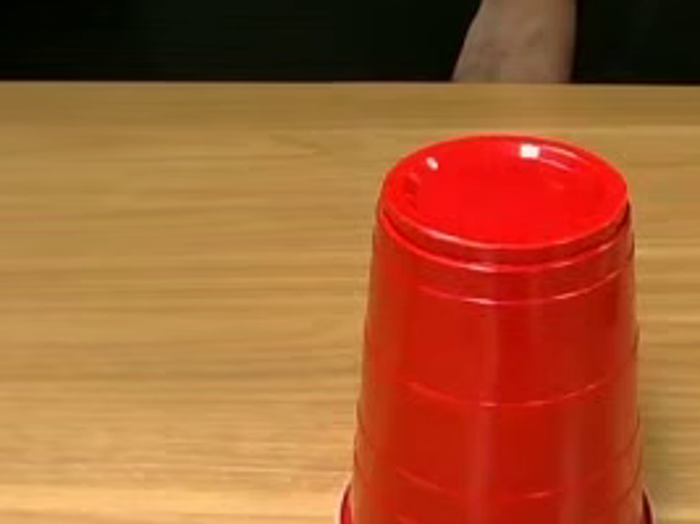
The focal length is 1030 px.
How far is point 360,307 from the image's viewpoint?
0.413 m

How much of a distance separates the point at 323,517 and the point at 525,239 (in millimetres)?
127

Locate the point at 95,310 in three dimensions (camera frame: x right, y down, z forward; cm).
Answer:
(-10.2, 2.0, 42.1)

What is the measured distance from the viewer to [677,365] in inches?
14.54

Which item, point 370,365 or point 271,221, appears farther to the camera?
point 271,221

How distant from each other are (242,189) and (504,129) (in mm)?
148

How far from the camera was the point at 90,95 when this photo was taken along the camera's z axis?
0.622 meters

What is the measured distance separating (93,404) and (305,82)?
14.52 inches

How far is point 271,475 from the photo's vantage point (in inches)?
13.07

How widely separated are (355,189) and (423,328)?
0.857 feet

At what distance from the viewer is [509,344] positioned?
0.779 ft

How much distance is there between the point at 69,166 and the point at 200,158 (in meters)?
0.066

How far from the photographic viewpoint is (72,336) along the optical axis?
407mm

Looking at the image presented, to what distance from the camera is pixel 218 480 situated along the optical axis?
1.086 ft

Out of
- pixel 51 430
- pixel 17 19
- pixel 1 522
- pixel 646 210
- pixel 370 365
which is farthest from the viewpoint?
pixel 17 19

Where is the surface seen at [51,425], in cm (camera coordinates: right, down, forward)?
(-10.2, 5.7, 35.9)

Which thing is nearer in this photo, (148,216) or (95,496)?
(95,496)

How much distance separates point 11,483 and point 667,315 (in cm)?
24.6

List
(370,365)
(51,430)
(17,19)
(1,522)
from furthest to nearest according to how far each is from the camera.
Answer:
(17,19) > (51,430) > (1,522) > (370,365)

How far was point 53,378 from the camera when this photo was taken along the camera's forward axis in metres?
0.383

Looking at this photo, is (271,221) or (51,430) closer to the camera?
(51,430)

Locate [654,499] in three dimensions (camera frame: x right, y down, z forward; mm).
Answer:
(95, 74, 312)

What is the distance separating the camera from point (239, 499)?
32.3cm
